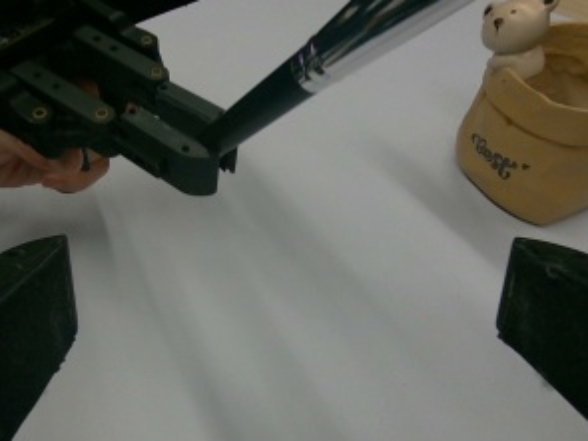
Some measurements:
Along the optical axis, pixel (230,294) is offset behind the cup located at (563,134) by 3.4 centimeters.
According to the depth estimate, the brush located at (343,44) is 9.8 centimeters from the camera.
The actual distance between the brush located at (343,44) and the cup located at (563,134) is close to 15.4 centimeters.
